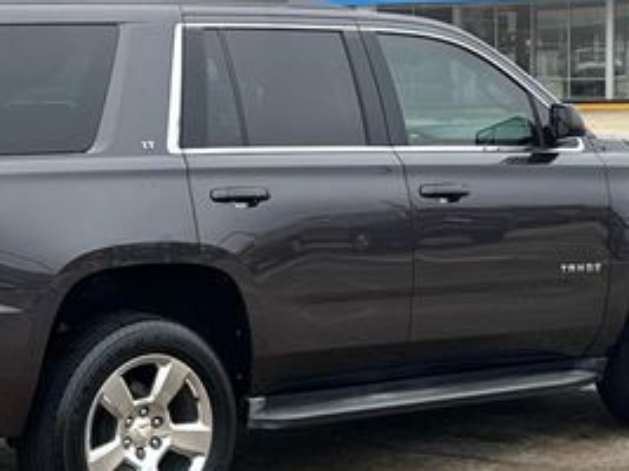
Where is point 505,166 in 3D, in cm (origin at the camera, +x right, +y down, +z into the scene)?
(76, -28, 682)

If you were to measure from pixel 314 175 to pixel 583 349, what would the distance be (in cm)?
159

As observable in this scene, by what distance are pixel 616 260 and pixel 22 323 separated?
2792 millimetres

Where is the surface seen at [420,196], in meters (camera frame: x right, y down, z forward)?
(0.40, -0.15, 6.45)

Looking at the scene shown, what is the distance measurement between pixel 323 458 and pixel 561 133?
1670 millimetres

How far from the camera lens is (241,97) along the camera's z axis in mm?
6131

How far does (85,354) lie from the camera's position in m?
5.53

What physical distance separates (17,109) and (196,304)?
1012 millimetres

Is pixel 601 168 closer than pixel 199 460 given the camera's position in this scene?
No

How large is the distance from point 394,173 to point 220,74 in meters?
0.80

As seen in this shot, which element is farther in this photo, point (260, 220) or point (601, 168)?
point (601, 168)

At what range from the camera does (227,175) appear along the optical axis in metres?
5.92

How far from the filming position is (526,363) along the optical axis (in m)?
6.91

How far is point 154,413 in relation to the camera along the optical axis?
5718 millimetres

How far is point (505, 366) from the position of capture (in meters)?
6.84

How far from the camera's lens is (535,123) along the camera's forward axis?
7035 mm

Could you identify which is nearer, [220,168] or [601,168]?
[220,168]

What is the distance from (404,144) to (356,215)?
465 millimetres

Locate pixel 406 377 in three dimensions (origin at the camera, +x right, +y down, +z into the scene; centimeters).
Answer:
(35, 55, 653)

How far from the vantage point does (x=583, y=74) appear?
48826mm

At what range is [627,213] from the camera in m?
7.13
